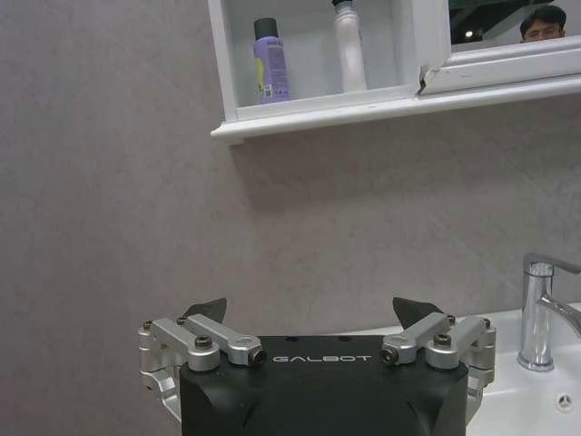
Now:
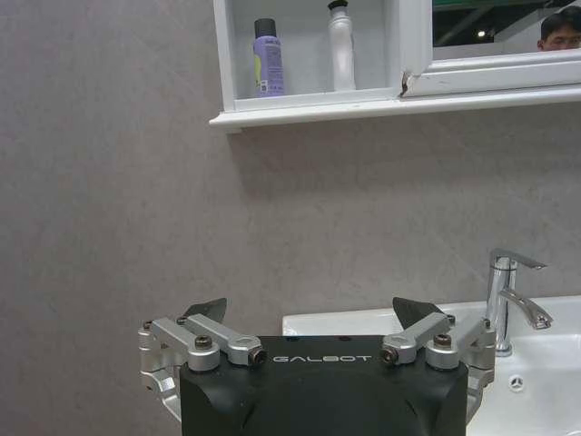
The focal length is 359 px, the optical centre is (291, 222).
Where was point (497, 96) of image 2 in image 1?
[525, 88]
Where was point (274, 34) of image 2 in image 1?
[276, 34]
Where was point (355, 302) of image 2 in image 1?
[376, 318]
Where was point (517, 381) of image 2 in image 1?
[565, 399]
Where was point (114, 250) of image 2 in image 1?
[113, 276]
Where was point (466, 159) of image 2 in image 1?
[487, 158]
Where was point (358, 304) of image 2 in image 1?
[379, 321]
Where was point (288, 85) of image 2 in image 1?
[293, 90]
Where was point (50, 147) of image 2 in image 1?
[39, 170]
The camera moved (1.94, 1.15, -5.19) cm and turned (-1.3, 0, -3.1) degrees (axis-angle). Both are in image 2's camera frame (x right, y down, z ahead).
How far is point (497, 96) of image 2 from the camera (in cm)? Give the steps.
Same point in image 1: (525, 88)
Lens distortion: small
Without the rotation = (525, 88) rotated by (1.3, 0, 3.1) degrees = (534, 92)
Disparity in x = 534 − 497 = 37 px
Pixels from centre = 534 − 291 = 243 px
Depth = (focal length × move right − pixels from centre × move ahead) / disparity = (359 × 1.94 − 243 × (-5.19)) / 37 = (696.46 − (-1261.17)) / 37 = 1957.63 / 37 = 52.9 cm
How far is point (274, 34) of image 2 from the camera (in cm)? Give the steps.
Same point in image 1: (276, 34)
Lens distortion: small
Without the rotation = (276, 34) rotated by (1.3, 0, 3.1) degrees = (286, 23)
Disparity in x = 286 − 274 = 12 px
Pixels from centre = 286 − 291 = -5 px
Depth = (focal length × move right − pixels from centre × move ahead) / disparity = (359 × 1.94 − (-5) × (-5.19)) / 12 = (696.46 − 25.95) / 12 = 670.51 / 12 = 55.9 cm
